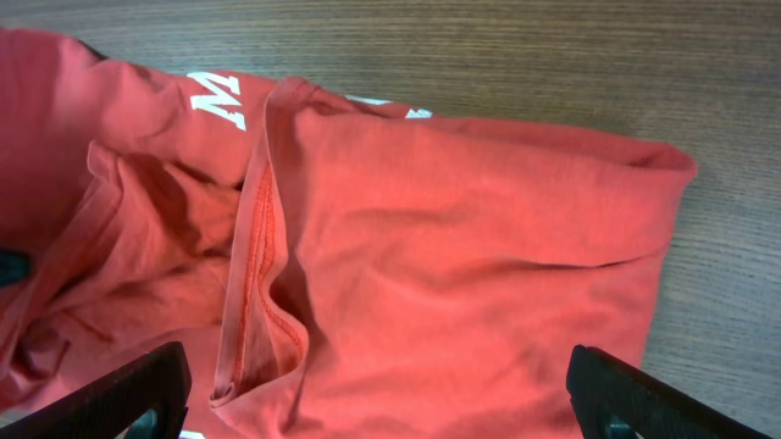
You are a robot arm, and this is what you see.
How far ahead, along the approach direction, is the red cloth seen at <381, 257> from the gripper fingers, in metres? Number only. 0.109
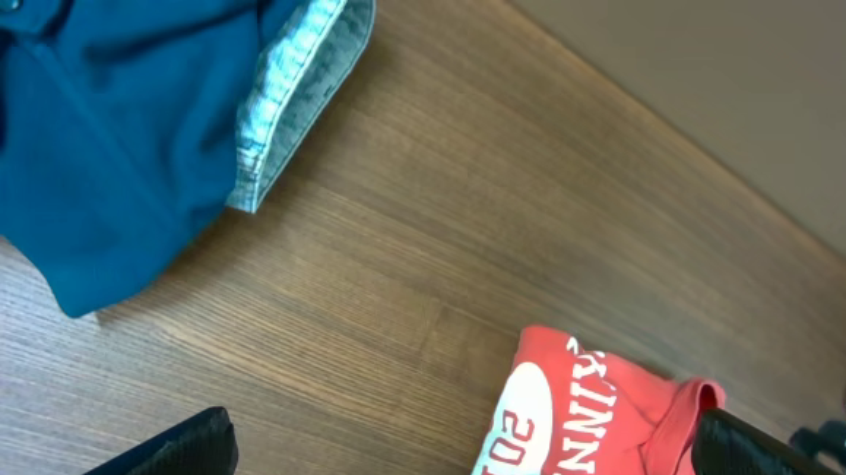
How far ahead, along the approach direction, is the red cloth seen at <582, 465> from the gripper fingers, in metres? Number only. 0.170
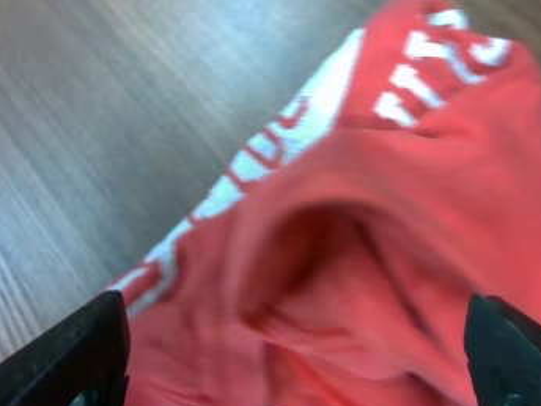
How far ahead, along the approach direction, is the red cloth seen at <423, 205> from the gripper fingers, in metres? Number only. 0.064
